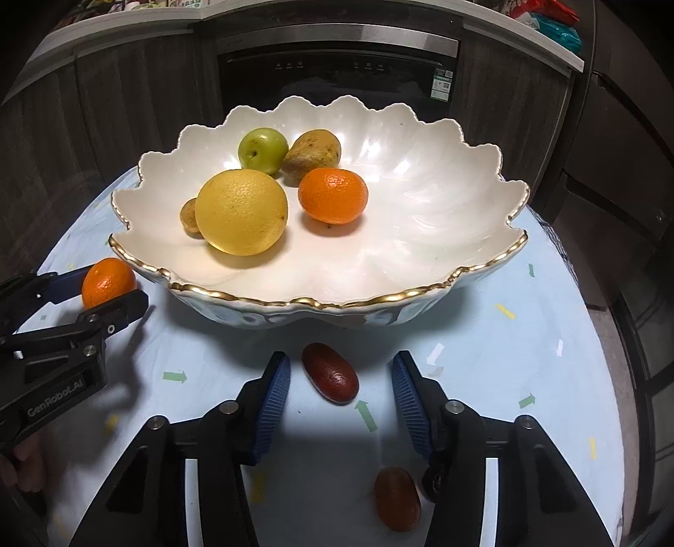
> Is the green apple at x=263, y=150 farther from the camera or closer to it than the dark red date at x=331, y=373?
Farther
> Quick one: in the image, is the big yellow citrus at x=242, y=211 down or up from the dark red date at x=331, y=373?
Up
> If a person carried the green apple at x=263, y=150 to the big yellow citrus at x=242, y=211, would they be moving it farther from the camera or closer to the camera?
Closer
> To bring the green apple at x=263, y=150 over to the dark red date at x=331, y=373, does the robot need to move it down or up in the image?
Down
> Hey, quick question: would the dark red date at x=331, y=373 be too wide for the gripper if the fingers open to 30 millimeters?
No
